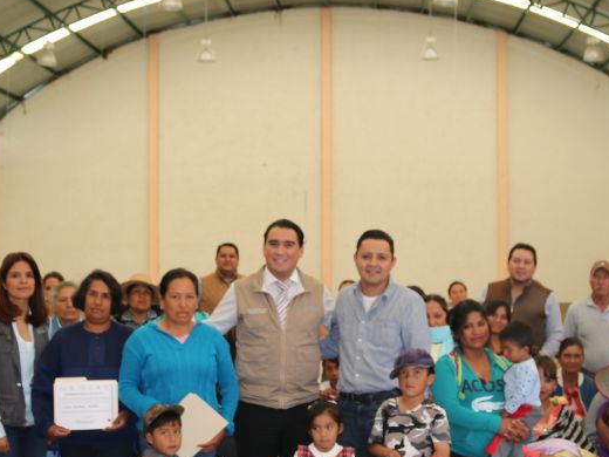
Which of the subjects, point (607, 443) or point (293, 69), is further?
point (293, 69)

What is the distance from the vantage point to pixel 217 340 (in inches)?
207

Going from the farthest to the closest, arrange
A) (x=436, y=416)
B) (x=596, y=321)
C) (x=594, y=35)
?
(x=594, y=35)
(x=596, y=321)
(x=436, y=416)

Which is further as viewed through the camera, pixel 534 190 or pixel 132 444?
pixel 534 190

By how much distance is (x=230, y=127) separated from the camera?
921 inches

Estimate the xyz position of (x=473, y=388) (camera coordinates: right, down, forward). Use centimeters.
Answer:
(82, 77, 530)

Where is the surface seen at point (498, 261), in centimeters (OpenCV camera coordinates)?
(397, 69, 2269)

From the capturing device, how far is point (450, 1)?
1719 cm

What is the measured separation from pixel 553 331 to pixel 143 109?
17.3m

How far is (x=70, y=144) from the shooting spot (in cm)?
2409

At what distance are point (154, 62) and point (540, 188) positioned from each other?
8.52 meters

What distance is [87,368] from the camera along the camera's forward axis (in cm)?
542

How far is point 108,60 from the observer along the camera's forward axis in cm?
2400

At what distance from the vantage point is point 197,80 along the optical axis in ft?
77.8

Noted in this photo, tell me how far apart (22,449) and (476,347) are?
2328 mm

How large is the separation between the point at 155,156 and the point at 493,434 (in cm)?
1891

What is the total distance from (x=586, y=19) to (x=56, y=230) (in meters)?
11.7

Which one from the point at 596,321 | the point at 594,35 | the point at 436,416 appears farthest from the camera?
the point at 594,35

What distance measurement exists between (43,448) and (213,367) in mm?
1041

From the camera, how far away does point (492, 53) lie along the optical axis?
2343cm

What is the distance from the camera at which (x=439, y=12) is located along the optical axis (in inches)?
925

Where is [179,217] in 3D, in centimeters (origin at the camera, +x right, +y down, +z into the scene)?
(-263, -22, 2341)
